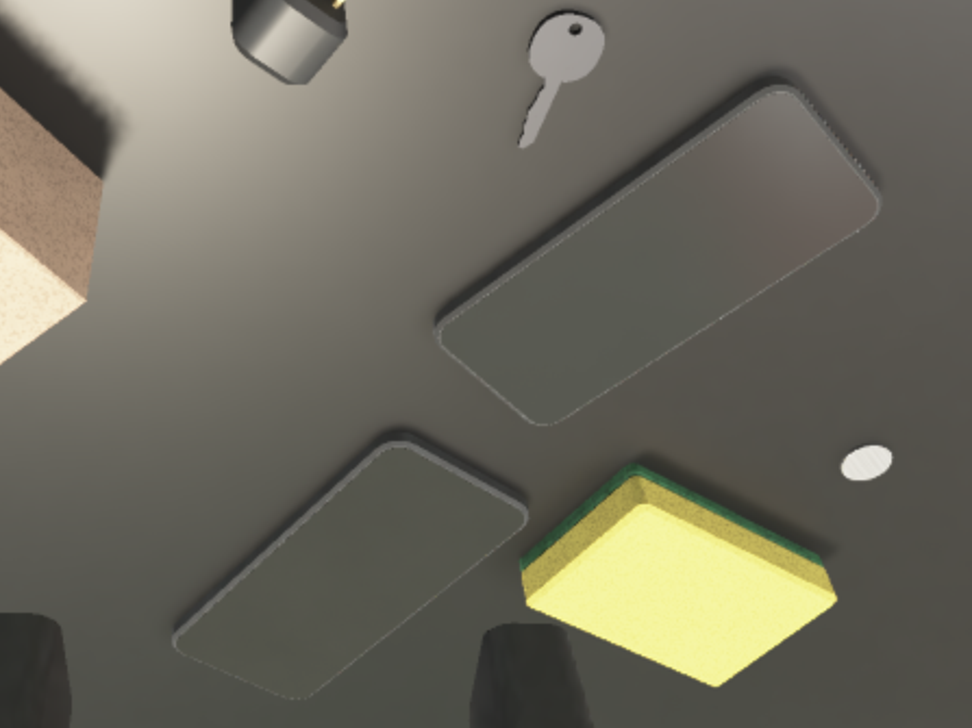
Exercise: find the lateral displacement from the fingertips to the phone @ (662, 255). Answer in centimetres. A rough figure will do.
12 to the right
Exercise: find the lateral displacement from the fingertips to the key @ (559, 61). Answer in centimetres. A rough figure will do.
8 to the right
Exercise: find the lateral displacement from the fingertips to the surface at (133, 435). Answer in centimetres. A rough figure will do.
6 to the left
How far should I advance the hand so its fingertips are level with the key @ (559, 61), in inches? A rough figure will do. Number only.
12
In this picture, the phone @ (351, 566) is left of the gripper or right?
right
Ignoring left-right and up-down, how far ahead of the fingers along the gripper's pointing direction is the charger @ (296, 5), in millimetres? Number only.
268
